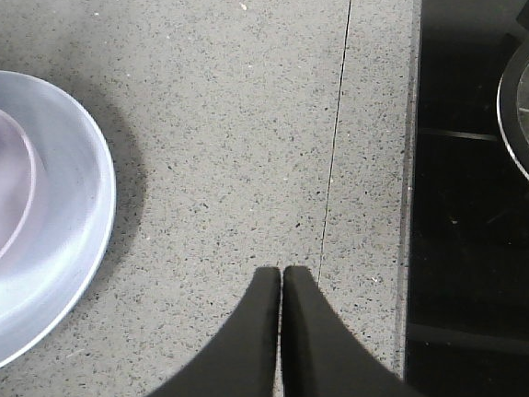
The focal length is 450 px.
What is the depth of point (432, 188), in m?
0.331
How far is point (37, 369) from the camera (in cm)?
29.7
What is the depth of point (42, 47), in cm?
39.2
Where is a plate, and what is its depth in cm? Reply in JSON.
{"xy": [30, 297], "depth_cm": 30.6}
